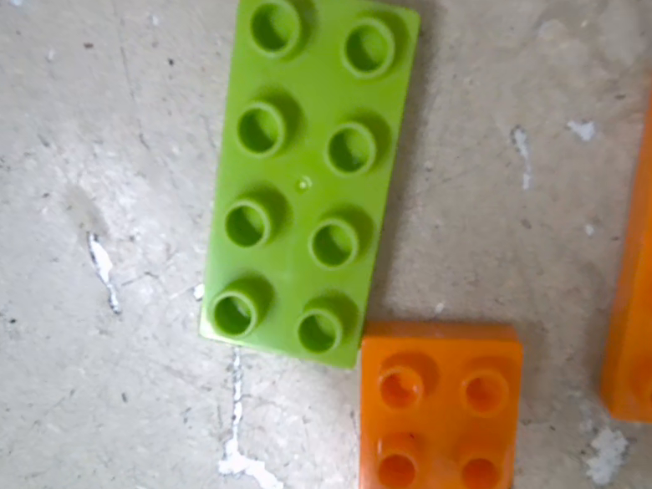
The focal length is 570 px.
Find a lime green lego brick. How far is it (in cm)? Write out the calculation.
Pixel: (322, 53)
Edge pixels: (221, 157), (388, 187)
Apparent span = √((388 - 221)² + (187 - 157)²) = 170 px
Physical span ≈ 3.1 cm
Depth = focal length · physical span / apparent span = 570 · 3.1 / 170 = 10.4 cm
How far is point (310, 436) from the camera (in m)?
0.126
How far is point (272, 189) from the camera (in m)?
0.104
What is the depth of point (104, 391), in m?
0.125
